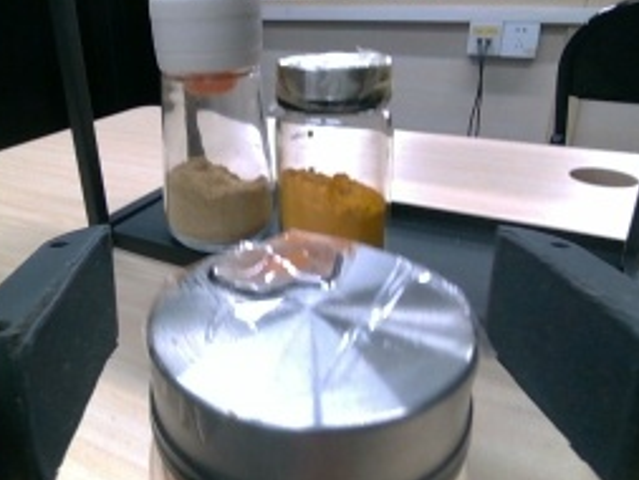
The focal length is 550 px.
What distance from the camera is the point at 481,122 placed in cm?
172.3

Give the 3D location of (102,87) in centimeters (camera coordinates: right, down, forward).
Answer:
(-63.2, -44.5, 152.7)

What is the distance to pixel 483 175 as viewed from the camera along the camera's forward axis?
550 mm

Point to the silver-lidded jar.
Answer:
(309, 390)

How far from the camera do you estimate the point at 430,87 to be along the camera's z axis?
172.9cm

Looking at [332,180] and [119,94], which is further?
[119,94]

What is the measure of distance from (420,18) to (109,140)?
122.8 cm

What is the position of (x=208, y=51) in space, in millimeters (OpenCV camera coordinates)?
(-55, -93, 264)

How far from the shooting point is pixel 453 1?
1606mm

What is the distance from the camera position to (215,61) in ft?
0.880

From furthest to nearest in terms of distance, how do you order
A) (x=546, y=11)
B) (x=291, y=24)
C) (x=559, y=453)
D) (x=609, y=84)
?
(x=291, y=24) > (x=546, y=11) > (x=609, y=84) > (x=559, y=453)

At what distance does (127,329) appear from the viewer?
0.295 m

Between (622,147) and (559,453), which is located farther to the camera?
(622,147)

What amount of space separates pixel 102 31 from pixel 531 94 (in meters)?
1.235

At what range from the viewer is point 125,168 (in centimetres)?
58.2

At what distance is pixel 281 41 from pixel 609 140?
102.8 cm

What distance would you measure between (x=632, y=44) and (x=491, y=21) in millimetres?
677

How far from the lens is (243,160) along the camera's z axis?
30.9 cm
